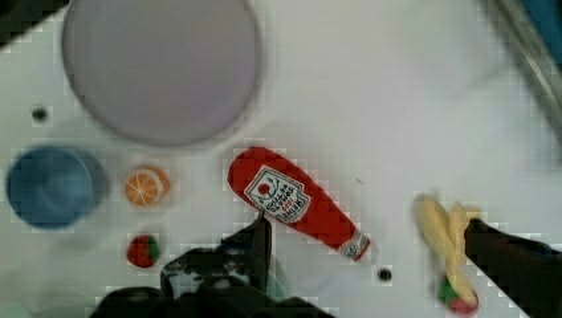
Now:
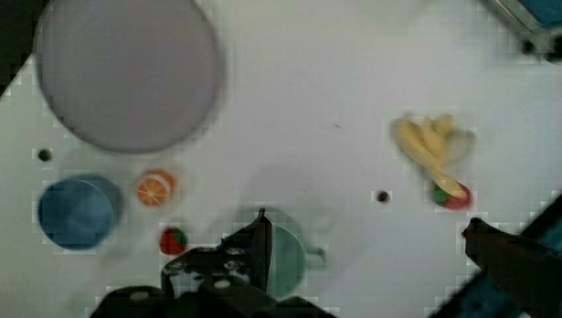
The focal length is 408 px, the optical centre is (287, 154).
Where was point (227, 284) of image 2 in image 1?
on the gripper
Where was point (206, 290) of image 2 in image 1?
on the gripper
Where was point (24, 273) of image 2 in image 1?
out of view
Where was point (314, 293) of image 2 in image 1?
hidden
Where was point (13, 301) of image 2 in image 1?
out of view
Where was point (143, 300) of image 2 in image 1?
on the gripper
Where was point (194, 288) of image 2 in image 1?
on the gripper
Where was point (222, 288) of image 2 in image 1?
on the gripper
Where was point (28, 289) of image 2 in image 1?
out of view
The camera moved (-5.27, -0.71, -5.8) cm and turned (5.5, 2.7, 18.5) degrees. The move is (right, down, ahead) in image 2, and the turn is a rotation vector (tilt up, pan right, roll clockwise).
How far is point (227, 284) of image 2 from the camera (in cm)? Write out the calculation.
Same point in image 1: it moves with the camera, so can't triangulate
Depth ≈ 10.0 cm
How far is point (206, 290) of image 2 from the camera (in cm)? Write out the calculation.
Same point in image 1: it moves with the camera, so can't triangulate
Depth ≈ 9.8 cm
